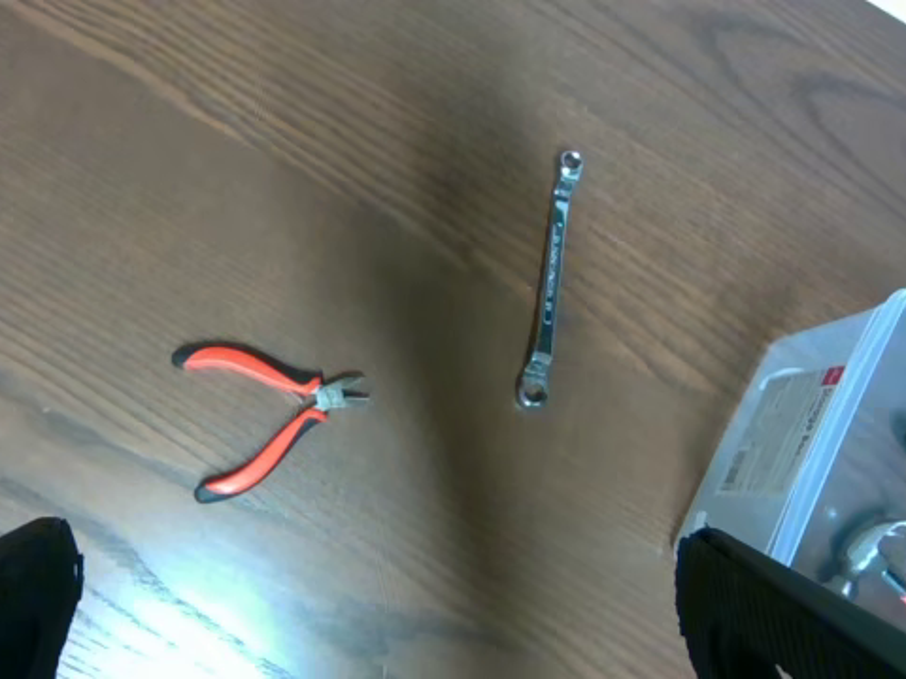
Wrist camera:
Which way is the container at <814, 472> from the fingertips, left or right, and how far (cm)? Use signs: + is right. +20.2
Distance, please: fingertips to the silver wrench at <533, 380>. (in cm) 29.1
how far forward must the claw go to be level with the container at <814, 472>
(in cm) 15.6
